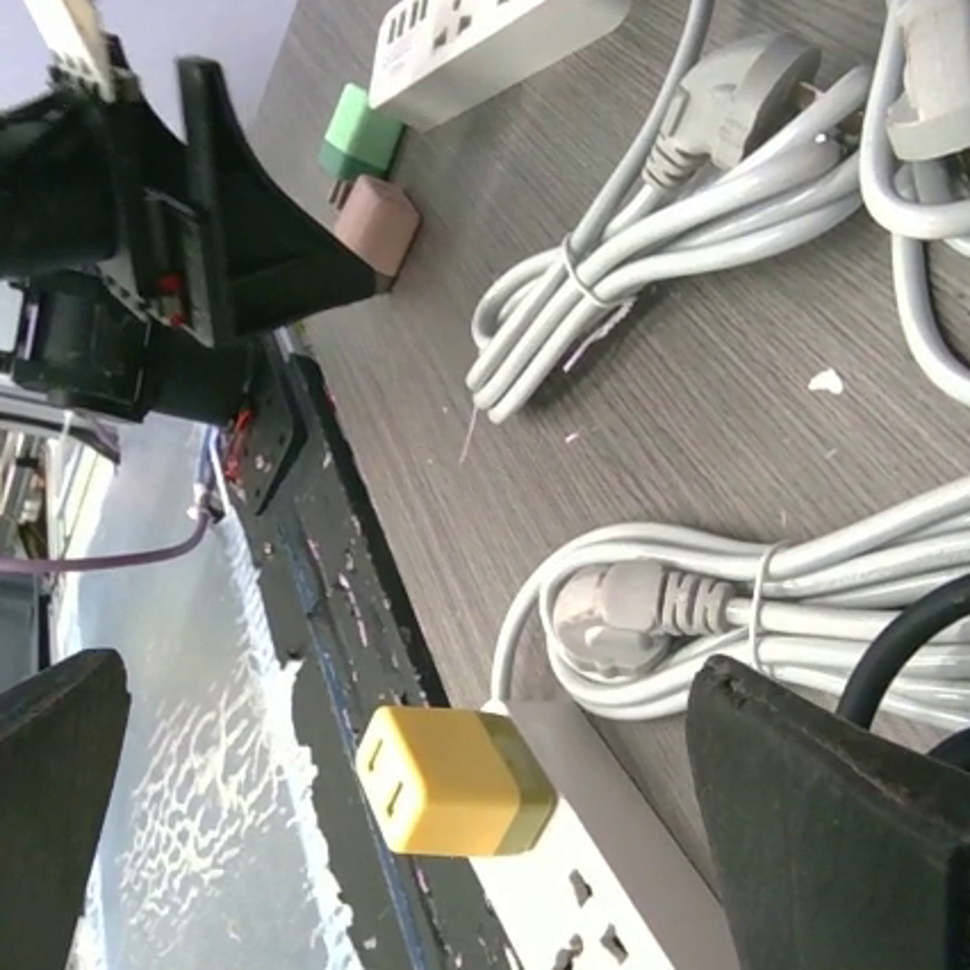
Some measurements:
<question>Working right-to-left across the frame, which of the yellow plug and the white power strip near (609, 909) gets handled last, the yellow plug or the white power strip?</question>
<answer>the yellow plug</answer>
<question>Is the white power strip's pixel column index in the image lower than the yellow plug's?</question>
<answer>no</answer>
